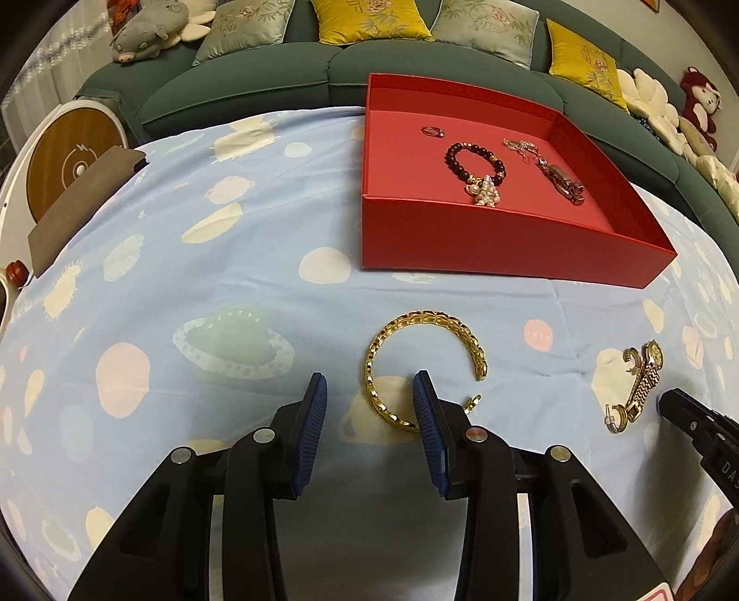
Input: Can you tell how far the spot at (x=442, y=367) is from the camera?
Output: Around 0.130 m.
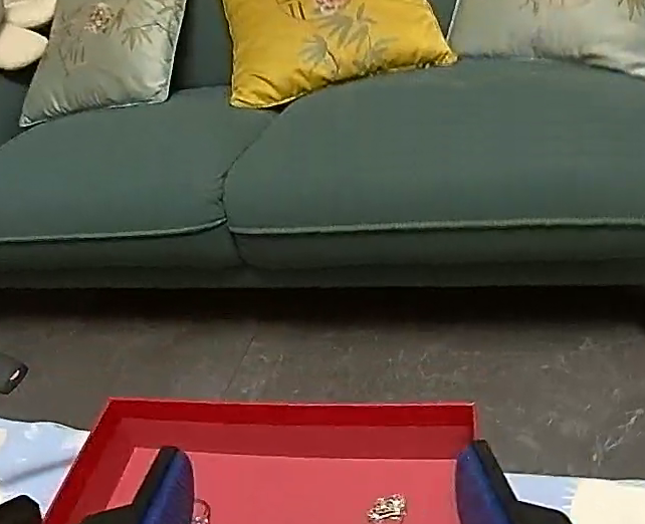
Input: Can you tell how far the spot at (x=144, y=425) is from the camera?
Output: Around 0.395 m.
